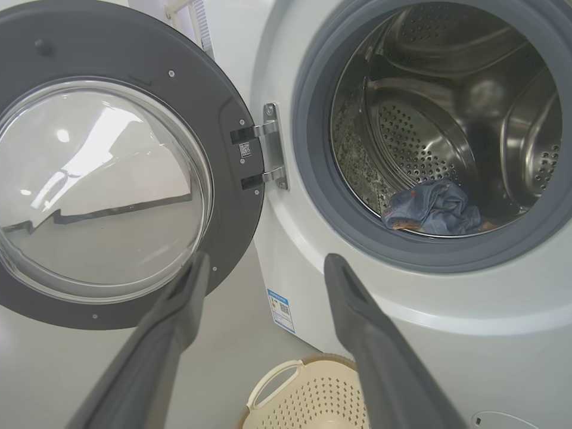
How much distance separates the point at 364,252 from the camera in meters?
0.441

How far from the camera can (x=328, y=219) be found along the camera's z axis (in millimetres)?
456

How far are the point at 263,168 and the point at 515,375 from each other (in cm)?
40.1

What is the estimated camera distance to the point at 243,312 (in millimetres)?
745

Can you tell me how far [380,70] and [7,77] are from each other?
1.946 ft

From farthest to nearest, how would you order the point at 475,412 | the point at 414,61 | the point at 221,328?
1. the point at 221,328
2. the point at 414,61
3. the point at 475,412

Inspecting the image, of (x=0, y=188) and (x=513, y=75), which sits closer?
(x=0, y=188)

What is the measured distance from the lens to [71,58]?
0.973ft

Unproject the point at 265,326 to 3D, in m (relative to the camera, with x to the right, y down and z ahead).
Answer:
(-0.052, 0.268, 0.697)

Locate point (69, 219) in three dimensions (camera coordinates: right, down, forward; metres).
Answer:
(-0.265, 0.006, 0.329)

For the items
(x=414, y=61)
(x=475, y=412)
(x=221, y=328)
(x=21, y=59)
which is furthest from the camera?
(x=221, y=328)

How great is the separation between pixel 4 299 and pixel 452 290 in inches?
22.82

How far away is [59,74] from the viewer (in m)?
0.299

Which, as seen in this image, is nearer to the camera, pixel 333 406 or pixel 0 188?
pixel 0 188

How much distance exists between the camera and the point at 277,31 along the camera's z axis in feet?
1.175

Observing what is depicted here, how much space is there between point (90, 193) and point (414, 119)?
590 millimetres

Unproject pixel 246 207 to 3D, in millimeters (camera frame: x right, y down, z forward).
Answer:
(-64, -12, 456)

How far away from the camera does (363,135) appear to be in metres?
0.675

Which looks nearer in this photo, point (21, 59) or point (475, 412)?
point (21, 59)

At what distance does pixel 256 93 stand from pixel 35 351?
33.27 inches

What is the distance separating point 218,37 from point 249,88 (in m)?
0.091

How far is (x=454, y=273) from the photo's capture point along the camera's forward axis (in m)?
0.371

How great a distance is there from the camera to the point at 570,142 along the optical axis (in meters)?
0.245
